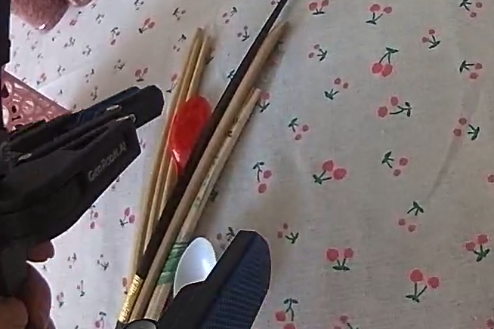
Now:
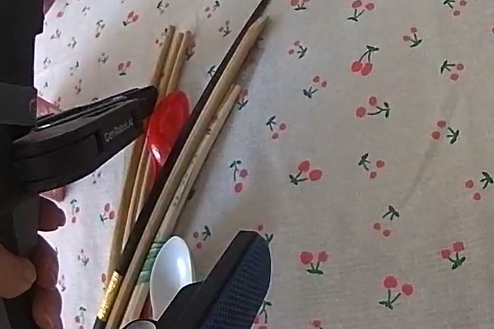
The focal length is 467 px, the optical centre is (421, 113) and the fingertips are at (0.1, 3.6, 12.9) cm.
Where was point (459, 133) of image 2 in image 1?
[480, 130]
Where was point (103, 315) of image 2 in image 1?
[123, 318]
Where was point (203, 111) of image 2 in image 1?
[224, 115]
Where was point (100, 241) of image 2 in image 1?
[120, 244]
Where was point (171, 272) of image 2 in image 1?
[194, 272]
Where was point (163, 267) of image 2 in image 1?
[186, 268]
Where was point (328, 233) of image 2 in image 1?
[353, 230]
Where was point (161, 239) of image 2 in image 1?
[183, 240]
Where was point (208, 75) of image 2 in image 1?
[227, 79]
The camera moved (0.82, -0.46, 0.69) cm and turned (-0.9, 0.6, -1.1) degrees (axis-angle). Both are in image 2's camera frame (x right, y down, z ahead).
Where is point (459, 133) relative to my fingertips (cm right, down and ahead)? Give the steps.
Same point in image 1: (480, 130)
Lens distortion: small
Without the rotation = (480, 130) rotated by (0.9, -0.6, 1.1) degrees = (475, 124)
Disparity in x = 475 - 459 = 16 px
Pixels from centre = 475 - 421 = 54 px
Depth = (focal length × move right - pixels from centre × move ahead) / disparity = (467 × 0.82 - 54 × 0.69) / 16 = (382.94 - 37.26) / 16 = 345.68 / 16 = 21.6 cm
Right of the camera = (x - centre x) × depth / focal length = (459 - 421) × 21.6 / 467 = 1.8 cm
Down from the camera = (y - centre y) × depth / focal length = (133 - 113) × 21.6 / 467 = 0.9 cm
From the fingertips = (right, down, depth) - fingertips = (1.8, 0.9, 21.6) - (0.1, 3.6, 12.9) = (1.7, -2.7, 8.7) cm
If I closed now, would that point be between the fingertips? no
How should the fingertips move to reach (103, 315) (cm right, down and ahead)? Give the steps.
Same point in image 1: (123, 318)
Lens distortion: too large to triangulate
Depth by eye ≈ 20.7 cm
Right of the camera ≈ -18.7 cm
Down from the camera ≈ 11.9 cm
From the fingertips = (right, down, depth) - fingertips = (-18.7, 11.9, 20.7) - (0.1, 3.6, 12.9) = (-18.8, 8.3, 7.8) cm
If I closed now, would that point be between the fingertips? no
